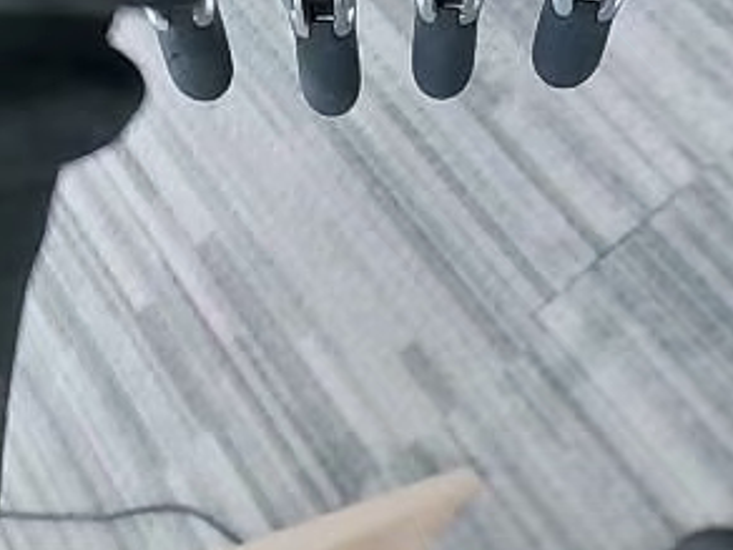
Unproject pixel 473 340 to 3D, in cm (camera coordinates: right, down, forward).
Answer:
(8.6, 5.3, 65.4)

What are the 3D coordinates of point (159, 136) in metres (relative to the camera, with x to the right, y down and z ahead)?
(-0.206, -0.137, 0.771)

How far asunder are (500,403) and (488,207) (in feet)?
0.519

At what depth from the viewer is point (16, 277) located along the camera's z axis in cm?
6.3

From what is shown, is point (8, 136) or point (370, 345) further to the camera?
point (370, 345)

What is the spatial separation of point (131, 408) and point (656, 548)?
0.473 meters

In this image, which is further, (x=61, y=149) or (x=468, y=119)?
(x=468, y=119)

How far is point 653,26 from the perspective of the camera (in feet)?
2.048

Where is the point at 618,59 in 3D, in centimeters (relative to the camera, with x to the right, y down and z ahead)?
(19.3, -16.6, 63.1)

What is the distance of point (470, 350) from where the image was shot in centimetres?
65.4

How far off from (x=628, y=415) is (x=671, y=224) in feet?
0.478

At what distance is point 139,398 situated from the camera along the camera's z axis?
29.91 inches

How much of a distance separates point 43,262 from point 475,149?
464mm

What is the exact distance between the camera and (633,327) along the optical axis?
2.023 feet

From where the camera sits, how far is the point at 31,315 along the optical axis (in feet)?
2.661

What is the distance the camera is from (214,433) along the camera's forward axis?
729 millimetres

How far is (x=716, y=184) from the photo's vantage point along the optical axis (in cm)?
60.4

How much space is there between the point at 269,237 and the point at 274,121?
0.354 feet

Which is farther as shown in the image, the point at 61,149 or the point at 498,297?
the point at 498,297

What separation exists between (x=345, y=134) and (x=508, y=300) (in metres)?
0.205

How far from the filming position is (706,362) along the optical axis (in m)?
0.599
